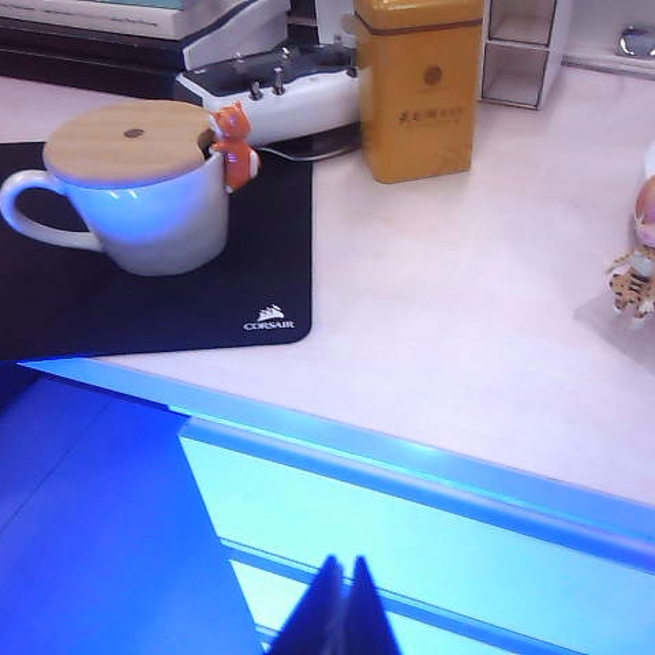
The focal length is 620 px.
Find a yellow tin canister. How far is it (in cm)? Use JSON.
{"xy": [420, 89], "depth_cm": 45.7}
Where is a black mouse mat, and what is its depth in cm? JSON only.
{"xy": [122, 294], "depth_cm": 39.2}
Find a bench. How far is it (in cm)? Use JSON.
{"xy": [475, 340], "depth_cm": 36.9}
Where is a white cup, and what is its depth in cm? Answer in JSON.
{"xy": [142, 191], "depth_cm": 35.0}
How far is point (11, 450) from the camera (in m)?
1.23
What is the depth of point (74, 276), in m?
0.41
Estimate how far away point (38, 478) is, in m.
1.19
